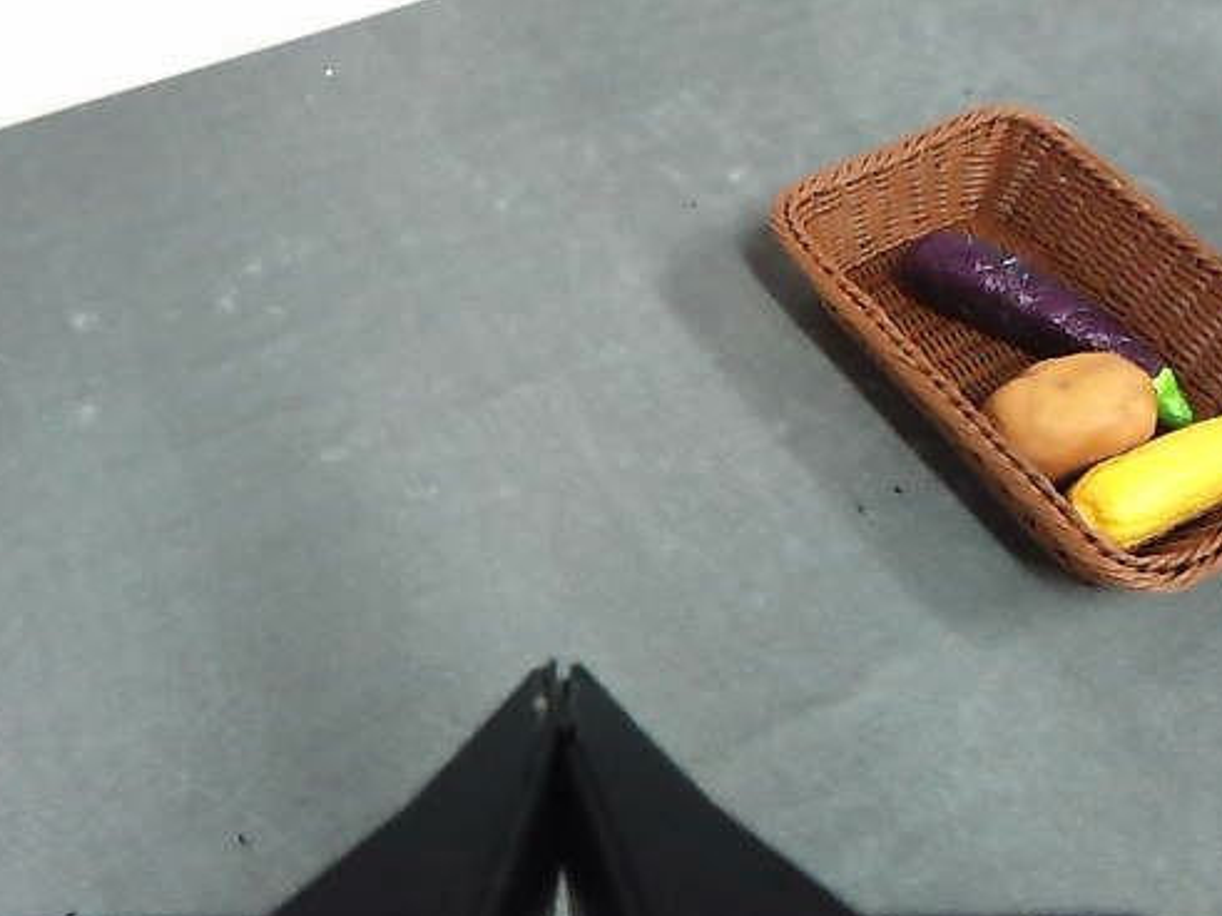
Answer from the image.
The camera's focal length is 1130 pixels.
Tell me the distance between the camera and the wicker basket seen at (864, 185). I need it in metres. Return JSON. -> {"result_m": 0.64}
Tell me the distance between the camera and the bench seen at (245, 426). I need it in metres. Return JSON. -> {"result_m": 0.61}
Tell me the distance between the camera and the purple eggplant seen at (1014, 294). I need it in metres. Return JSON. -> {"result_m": 0.61}
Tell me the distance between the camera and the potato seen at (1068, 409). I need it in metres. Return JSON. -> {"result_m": 0.55}
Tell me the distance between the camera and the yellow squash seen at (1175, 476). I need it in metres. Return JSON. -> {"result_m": 0.52}
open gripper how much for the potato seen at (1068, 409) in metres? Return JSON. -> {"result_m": 0.08}
